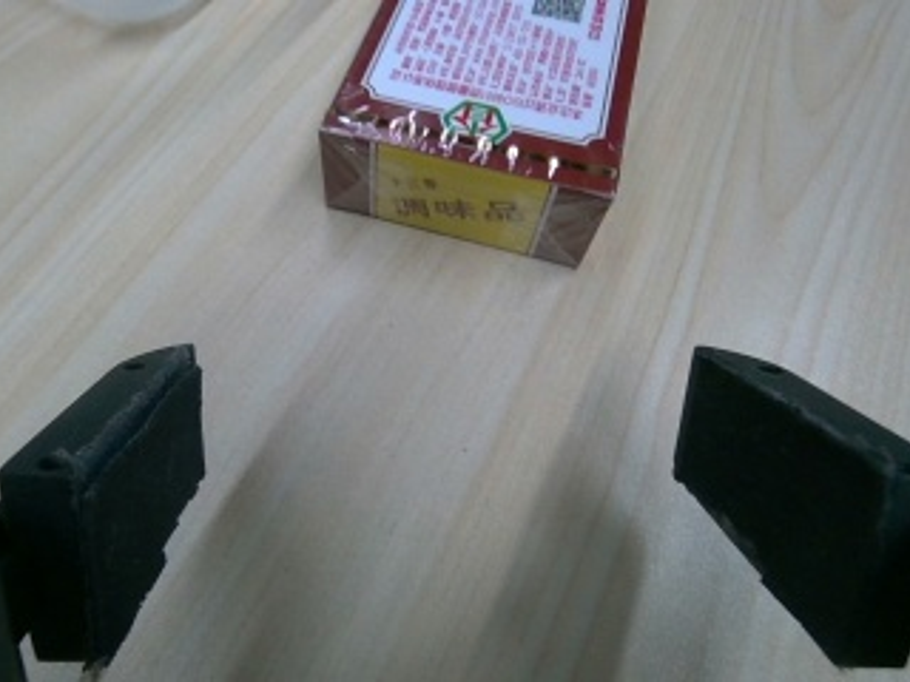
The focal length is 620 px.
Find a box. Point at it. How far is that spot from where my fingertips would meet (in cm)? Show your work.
Where the fingertips would meet: pixel (439, 382), depth: about 11.4 cm
Box: pixel (473, 132), depth: about 12.2 cm
Forward = object depth - fingertip depth = 12.2 - 11.4 = 0.8 cm
Right of the fingertips: about 0.8 cm
Down from the fingertips: about -4.9 cm
Straight-line distance = sqrt(forward^2 + right^2 + down^2) = sqrt(0.8^2 + 0.8^2 + (-4.9)^2) = 5.0 cm
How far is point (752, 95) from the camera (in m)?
0.163
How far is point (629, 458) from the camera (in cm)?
11.7
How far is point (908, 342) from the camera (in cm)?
12.9
